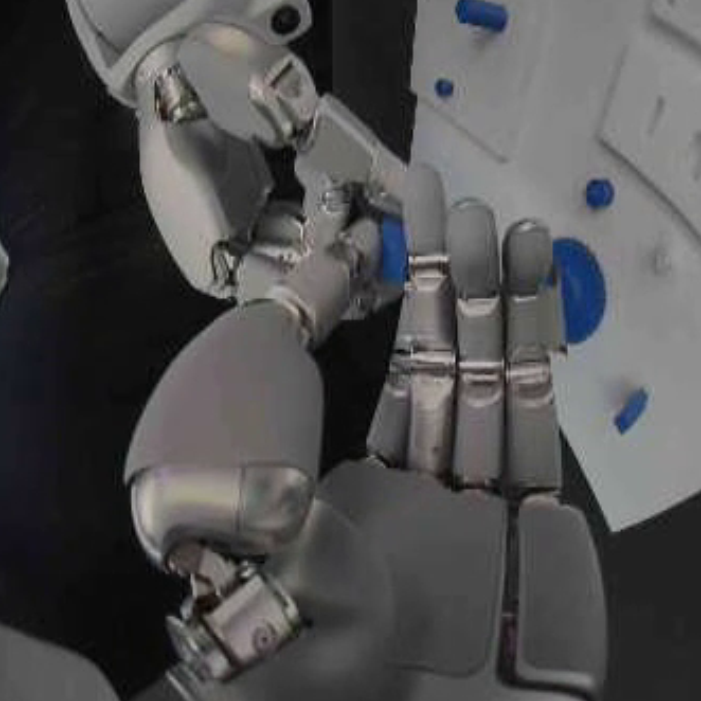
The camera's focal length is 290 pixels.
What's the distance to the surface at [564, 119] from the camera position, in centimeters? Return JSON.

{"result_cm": 12.5}

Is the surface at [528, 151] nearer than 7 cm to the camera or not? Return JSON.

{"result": false}

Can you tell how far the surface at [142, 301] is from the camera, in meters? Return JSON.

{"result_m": 0.771}

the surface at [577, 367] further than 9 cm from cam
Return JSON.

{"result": true}

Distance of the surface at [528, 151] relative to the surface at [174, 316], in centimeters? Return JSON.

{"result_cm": 86.8}

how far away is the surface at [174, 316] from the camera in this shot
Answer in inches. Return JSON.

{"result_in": 29.4}

